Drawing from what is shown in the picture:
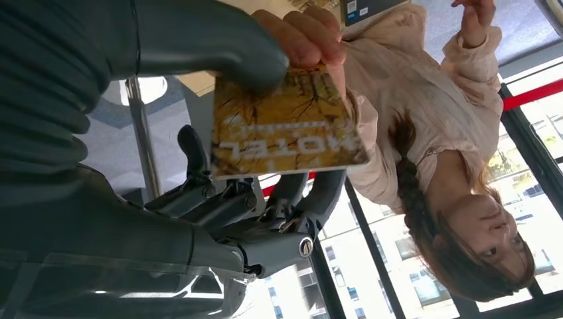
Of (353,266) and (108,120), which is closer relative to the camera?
(108,120)

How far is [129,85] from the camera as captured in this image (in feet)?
4.849

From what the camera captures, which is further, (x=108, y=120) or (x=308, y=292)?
(x=308, y=292)

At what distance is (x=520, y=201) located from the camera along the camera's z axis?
2904 millimetres

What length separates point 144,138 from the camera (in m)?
1.438

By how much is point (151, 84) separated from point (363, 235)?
2767 mm

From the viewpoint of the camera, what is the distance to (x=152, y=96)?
1.590 metres

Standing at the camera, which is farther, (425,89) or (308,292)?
(308,292)

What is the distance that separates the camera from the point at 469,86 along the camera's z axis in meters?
0.676

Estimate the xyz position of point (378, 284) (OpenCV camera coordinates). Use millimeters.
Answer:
(1077, 1326, 3122)

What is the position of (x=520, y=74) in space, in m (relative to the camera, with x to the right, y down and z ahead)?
(2.622, -0.966, 3.088)

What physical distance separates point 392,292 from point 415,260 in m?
0.424

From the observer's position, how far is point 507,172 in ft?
9.994

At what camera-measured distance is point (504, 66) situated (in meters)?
3.028

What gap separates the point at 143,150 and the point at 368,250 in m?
2.727

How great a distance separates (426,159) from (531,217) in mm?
3107

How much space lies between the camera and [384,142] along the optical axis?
67.3 cm

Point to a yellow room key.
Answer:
(285, 130)
